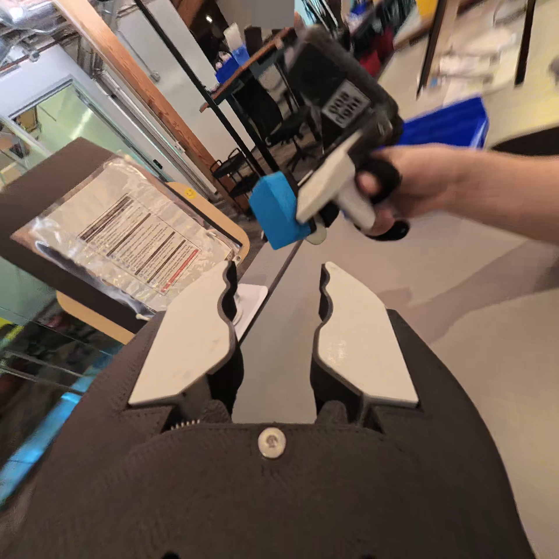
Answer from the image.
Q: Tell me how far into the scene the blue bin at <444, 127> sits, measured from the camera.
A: 53.9 cm.
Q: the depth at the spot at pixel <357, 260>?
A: 52.3 cm.
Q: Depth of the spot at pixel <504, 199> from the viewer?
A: 22.9 cm.
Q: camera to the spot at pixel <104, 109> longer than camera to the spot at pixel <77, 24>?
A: Yes.
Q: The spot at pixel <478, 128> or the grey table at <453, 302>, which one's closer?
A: The grey table at <453, 302>.
